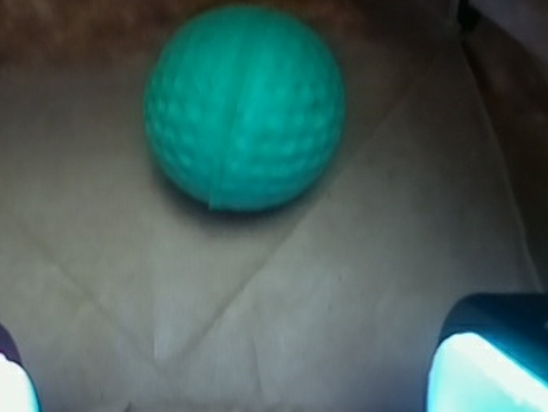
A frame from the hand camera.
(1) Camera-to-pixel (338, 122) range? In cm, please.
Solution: 10.6
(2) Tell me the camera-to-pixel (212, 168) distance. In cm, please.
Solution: 9.7
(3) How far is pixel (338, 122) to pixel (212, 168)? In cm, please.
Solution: 2.8
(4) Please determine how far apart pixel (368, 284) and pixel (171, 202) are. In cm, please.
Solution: 4.5
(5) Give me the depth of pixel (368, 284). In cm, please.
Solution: 10.9
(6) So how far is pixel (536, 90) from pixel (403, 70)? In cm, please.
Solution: 3.0
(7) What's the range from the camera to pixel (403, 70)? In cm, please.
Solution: 13.1
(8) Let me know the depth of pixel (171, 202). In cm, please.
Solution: 11.5
